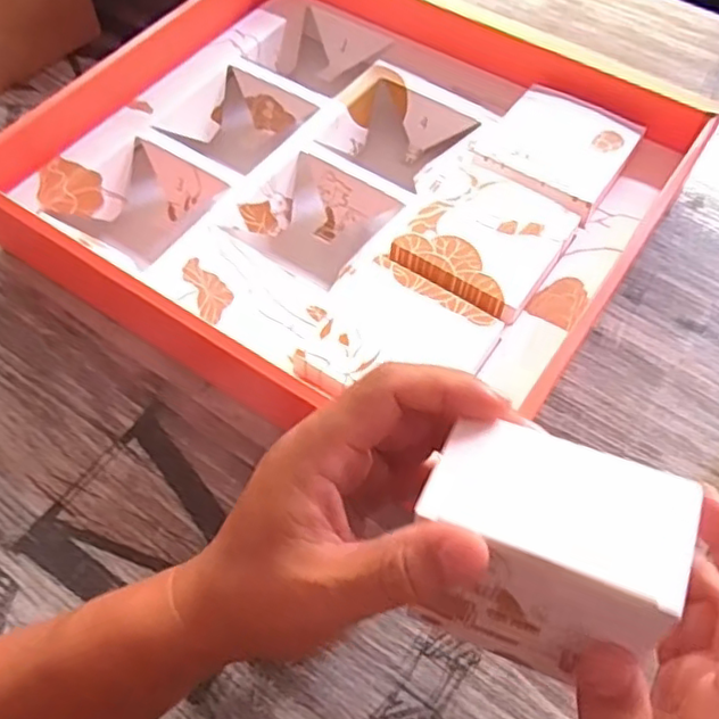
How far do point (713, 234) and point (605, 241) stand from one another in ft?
0.366

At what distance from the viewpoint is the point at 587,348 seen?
0.448 m

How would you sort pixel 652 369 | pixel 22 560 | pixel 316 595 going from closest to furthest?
1. pixel 316 595
2. pixel 22 560
3. pixel 652 369

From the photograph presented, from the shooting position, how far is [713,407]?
16.77 inches

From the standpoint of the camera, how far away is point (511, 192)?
1.445ft

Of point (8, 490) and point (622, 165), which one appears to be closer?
point (8, 490)

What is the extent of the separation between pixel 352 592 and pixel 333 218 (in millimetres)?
312

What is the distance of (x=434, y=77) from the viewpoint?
1.749 ft

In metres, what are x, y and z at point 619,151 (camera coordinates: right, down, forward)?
(0.171, -0.136, 0.465)

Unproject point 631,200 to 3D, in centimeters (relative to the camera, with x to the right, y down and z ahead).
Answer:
(17.8, -10.3, 46.1)

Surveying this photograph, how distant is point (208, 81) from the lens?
20.86 inches

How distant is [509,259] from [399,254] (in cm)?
6.5

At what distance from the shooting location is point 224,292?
1.377ft

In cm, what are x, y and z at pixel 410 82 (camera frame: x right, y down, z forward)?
(3.7, -20.5, 52.7)

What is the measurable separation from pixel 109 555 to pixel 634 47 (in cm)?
58.2

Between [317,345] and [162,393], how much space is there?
0.114m

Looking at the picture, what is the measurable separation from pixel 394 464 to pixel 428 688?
0.135m

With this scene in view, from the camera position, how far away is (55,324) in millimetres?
455

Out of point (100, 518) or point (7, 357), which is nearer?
point (100, 518)

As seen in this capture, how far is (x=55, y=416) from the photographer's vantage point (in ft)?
1.372

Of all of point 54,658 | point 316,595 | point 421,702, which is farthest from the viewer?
point 421,702

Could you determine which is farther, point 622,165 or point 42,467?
point 622,165

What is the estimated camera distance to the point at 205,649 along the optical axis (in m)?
0.252
